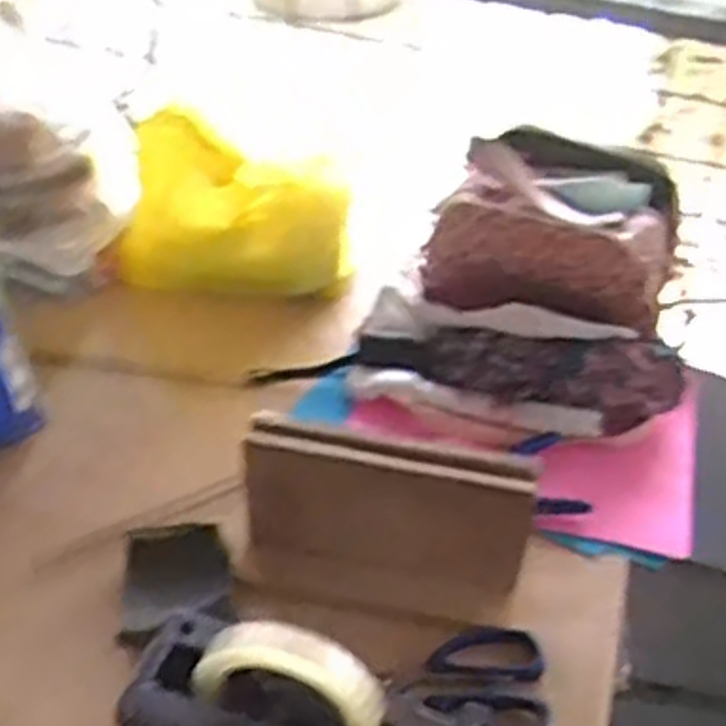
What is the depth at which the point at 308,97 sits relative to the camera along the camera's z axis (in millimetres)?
1097

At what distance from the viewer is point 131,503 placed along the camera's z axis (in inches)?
32.82

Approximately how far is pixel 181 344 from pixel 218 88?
0.256 m

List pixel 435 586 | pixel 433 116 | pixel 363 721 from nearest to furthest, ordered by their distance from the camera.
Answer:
pixel 363 721
pixel 435 586
pixel 433 116

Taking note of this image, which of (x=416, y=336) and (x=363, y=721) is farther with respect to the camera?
(x=416, y=336)

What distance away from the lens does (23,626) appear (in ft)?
2.488

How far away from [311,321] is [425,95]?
0.248 meters

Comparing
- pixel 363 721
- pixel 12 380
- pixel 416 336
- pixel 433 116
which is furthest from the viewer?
pixel 433 116

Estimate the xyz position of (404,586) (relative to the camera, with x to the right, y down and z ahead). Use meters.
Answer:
(0.030, 0.159, 0.773)

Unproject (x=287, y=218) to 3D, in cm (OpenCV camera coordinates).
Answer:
(-6.5, -12.6, 96.8)

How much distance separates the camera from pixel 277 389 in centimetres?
94.6

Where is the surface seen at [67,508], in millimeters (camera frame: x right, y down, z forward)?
(-221, 110, 838)

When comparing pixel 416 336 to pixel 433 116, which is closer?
pixel 416 336

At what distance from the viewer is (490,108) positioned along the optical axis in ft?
3.477

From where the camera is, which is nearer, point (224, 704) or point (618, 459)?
point (224, 704)

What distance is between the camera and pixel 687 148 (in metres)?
1.075

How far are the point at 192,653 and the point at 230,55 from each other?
2.076 feet

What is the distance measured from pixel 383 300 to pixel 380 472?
0.952 ft

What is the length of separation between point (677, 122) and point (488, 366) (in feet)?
1.071

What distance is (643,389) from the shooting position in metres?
0.907

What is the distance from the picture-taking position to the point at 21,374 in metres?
0.870

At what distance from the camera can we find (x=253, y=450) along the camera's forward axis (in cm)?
75.0

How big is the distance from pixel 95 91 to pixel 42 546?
20.42 inches
